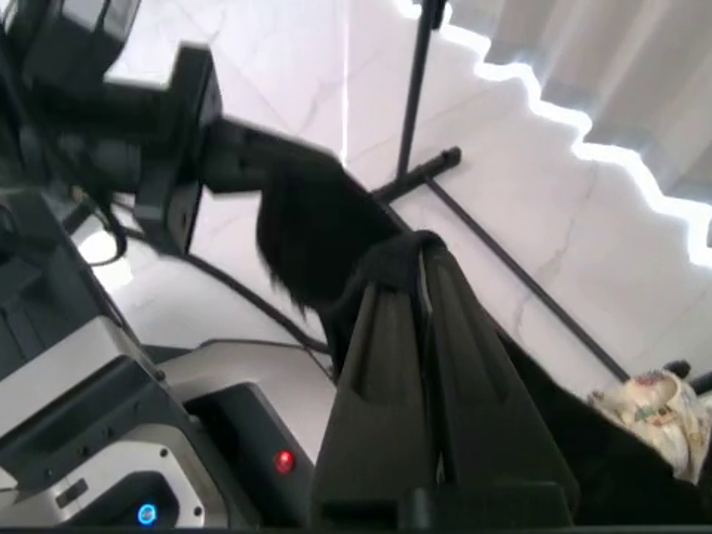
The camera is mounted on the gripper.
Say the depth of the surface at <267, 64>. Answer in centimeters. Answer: Approximately 141.6 centimeters
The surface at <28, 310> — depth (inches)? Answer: Approximately 18.8 inches
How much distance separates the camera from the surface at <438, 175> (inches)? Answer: Approximately 48.9 inches
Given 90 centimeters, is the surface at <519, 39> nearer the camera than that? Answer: No
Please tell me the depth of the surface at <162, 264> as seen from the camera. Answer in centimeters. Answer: Approximately 108.8 centimeters
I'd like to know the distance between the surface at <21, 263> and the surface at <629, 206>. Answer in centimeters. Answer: Approximately 126.3 centimeters
